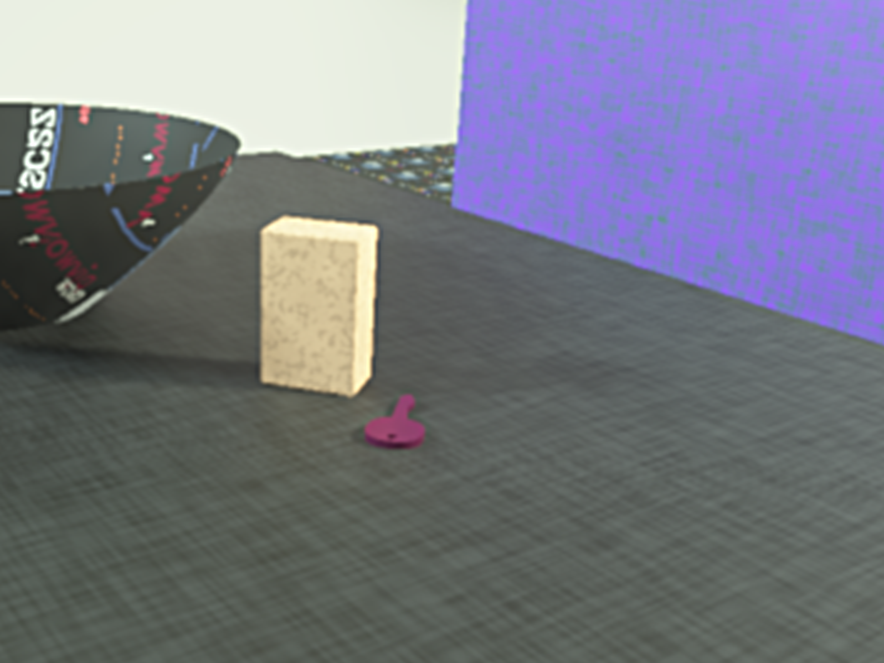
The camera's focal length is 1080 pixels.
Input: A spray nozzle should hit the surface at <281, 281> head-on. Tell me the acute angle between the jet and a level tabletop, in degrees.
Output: ~0°.
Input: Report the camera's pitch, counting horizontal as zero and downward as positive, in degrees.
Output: ~19°.
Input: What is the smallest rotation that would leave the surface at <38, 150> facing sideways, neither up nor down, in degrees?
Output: ~40°.
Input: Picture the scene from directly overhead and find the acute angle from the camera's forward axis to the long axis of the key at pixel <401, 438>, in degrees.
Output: ~6°.
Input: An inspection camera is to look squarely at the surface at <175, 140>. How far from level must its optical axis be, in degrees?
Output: ~33°.
